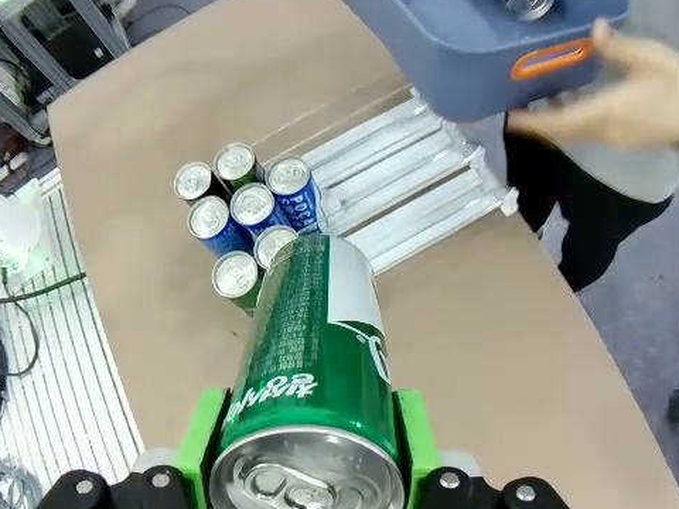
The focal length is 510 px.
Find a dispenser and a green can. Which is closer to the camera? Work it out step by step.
Dispenser: pixel (413, 177), depth ≈ 67.6 cm
Green can: pixel (310, 362), depth ≈ 12.5 cm
Depths: 12.5 < 67.6
Closer: green can
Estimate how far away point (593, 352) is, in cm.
55.5
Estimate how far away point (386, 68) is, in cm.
75.2
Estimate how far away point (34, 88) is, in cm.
194.0
